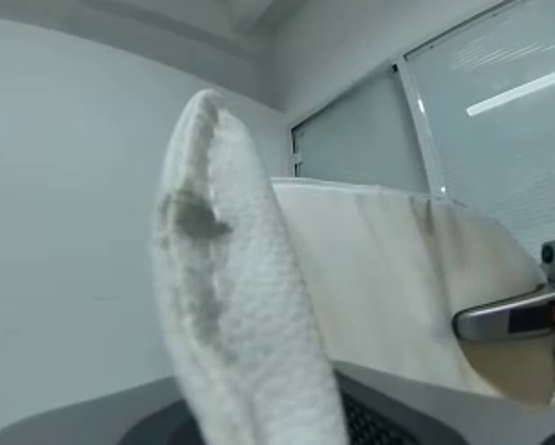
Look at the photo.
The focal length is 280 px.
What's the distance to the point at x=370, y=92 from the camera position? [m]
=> about 1.583 metres
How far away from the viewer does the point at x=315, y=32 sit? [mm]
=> about 2033 millimetres
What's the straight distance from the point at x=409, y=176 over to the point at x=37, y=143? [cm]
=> about 188.1 centimetres
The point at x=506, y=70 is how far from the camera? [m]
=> about 0.996 metres
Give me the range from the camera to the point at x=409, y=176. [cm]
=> about 136.6 centimetres
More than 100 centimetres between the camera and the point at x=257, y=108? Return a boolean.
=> true
